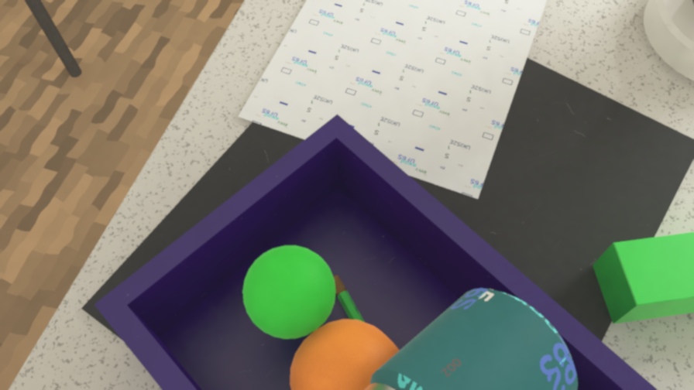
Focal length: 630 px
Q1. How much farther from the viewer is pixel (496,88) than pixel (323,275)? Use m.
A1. 0.170

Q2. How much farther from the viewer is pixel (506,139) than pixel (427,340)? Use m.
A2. 0.199

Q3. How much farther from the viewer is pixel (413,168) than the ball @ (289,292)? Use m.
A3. 0.147

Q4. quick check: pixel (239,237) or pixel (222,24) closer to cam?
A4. pixel (239,237)

